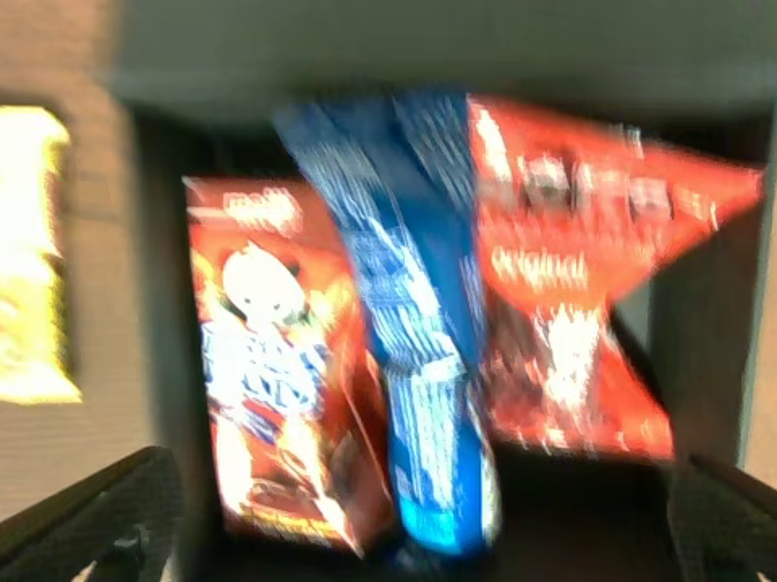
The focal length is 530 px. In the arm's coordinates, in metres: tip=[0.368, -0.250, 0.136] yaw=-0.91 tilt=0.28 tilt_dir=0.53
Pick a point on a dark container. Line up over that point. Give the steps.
Dark container: pixel (670, 67)
Spot straight below the gripper: (409, 352)
Gap right in the image ≈ 0.073 m
Gap up in the image ≈ 0.087 m
Image right, in the arm's axes = (cos(yaw), sin(yaw)) = (cos(-0.91), sin(-0.91)) = (0.614, -0.790)
Image up, in the arm's axes = (-sin(yaw), cos(yaw)) = (0.790, 0.614)
Move = gap right × image right + gap up × image up = 0.073 × (0.614, -0.790) + 0.087 × (0.790, 0.614) = (0.114, -0.004) m
Target = tip + move = (0.368, -0.250) + (0.114, -0.004) = (0.482, -0.254) m
Length of the move = √(0.114² + (-0.004)²) = 0.114 m
Lined up before moving (within 0.02 m)? 0.114 ≥ 0.02, so no
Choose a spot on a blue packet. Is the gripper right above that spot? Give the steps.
Blue packet: pixel (379, 147)
Spot straight below the gripper: (409, 352)
Gap right in the image ≈ -0.009 m
Gap up in the image ≈ 0.064 m
Image right, in the arm's axes = (cos(yaw), sin(yaw)) = (cos(-0.91), sin(-0.91)) = (0.614, -0.790)
Image up, in the arm's axes = (-sin(yaw), cos(yaw)) = (0.790, 0.614)
Move = gap right × image right + gap up × image up = -0.009 × (0.614, -0.790) + 0.064 × (0.790, 0.614) = (0.045, 0.046) m
Target = tip + move = (0.368, -0.250) + (0.045, 0.046) = (0.413, -0.204) m
Length of the move = √(0.045² + 0.046²) = 0.064 m
Lined up (within 0.02 m)? 0.064 ≥ 0.02, so no
